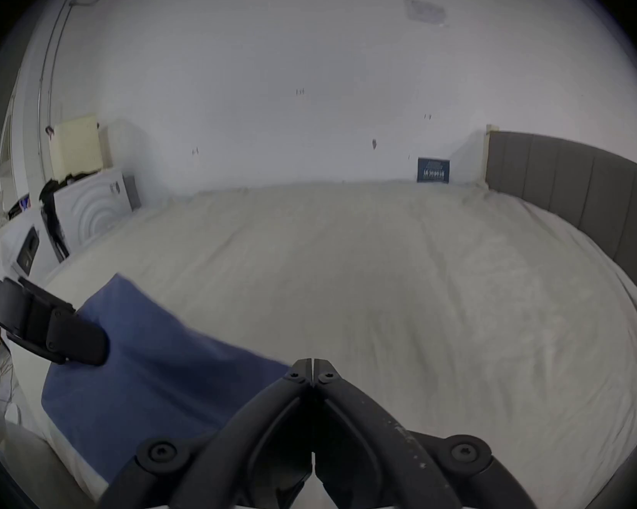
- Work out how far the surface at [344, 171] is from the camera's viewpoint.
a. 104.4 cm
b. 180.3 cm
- a
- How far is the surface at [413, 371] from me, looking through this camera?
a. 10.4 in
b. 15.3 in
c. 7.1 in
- c
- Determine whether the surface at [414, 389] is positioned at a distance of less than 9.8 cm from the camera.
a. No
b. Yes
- a
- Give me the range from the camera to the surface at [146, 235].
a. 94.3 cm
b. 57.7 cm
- b
